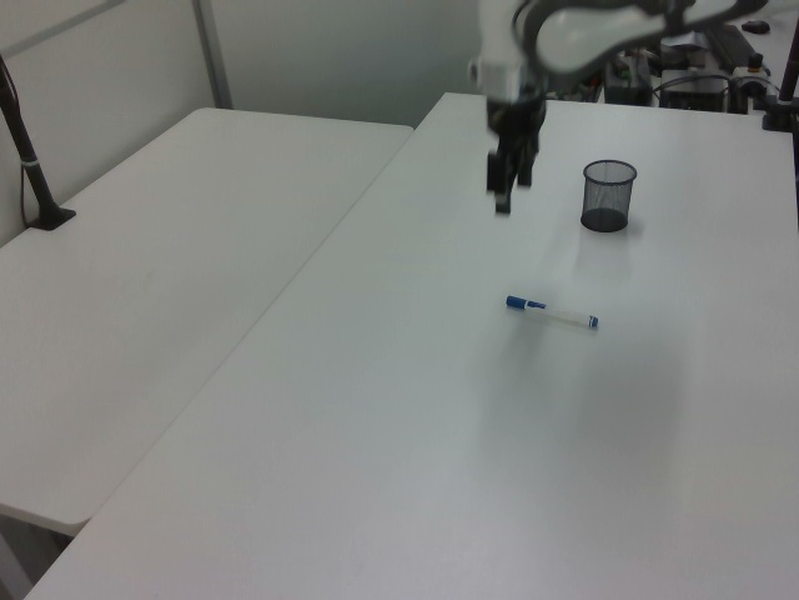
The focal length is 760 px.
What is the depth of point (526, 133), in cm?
101.8
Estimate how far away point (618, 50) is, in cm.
83.9
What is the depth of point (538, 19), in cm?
84.5
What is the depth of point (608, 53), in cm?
84.0
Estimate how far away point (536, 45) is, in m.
0.859
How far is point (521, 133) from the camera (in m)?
1.017
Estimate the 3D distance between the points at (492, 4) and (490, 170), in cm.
21.0
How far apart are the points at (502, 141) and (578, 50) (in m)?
0.211
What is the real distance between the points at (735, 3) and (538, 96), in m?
0.278
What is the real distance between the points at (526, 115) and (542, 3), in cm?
18.2
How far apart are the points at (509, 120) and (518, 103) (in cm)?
2.6
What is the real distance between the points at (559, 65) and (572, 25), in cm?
4.7
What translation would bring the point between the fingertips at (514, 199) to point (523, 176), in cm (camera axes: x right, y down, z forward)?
1.7, -3.7, 2.3
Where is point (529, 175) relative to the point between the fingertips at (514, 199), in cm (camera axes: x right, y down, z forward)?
2.5, -3.8, 1.7
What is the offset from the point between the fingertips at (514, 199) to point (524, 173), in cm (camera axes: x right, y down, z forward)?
1.8, -4.2, 1.9
